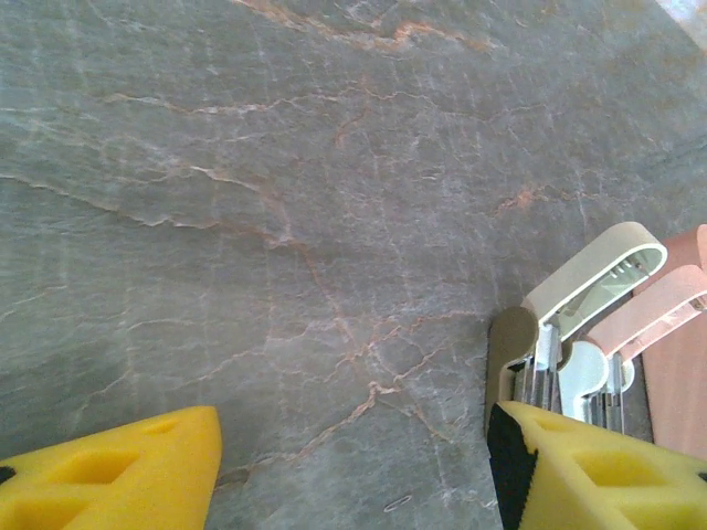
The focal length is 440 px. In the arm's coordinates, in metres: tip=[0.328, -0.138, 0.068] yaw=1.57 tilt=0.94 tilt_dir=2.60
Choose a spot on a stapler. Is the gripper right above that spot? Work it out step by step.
Stapler: at (663, 313)
Going straight down, the gripper lands at: (253, 420)
Offset right in the image ≈ 0.167 m
Offset up in the image ≈ 0.043 m
Image right, in the arm's axes = (cos(yaw), sin(yaw)) = (cos(1.57), sin(1.57)) = (0.001, 1.000)
Image up, in the arm's axes = (-sin(yaw), cos(yaw)) = (-1.000, 0.001)
Move = offset right × image right + offset up × image up = 0.167 × (0.001, 1.000) + 0.043 × (-1.000, 0.001) = (-0.043, 0.167) m
Target = tip + move = (0.328, -0.138) + (-0.043, 0.167) = (0.285, 0.029) m
Distance to move = √((-0.043)² + 0.167²) = 0.172 m
Lined up (within 0.02 m)? 0.172 ≥ 0.02, so no
